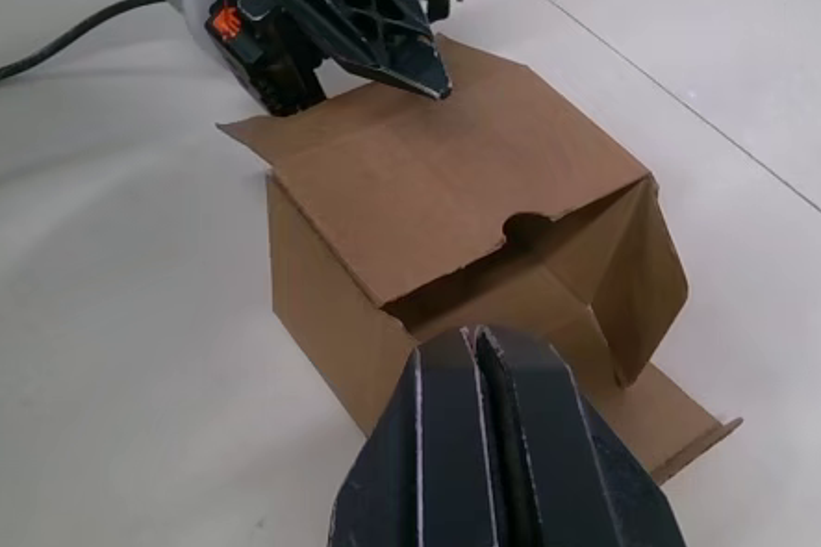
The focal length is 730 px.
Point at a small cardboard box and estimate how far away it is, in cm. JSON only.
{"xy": [482, 206], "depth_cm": 20.7}
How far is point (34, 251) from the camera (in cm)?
29.0
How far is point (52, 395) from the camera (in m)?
0.251
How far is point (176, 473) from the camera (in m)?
0.235
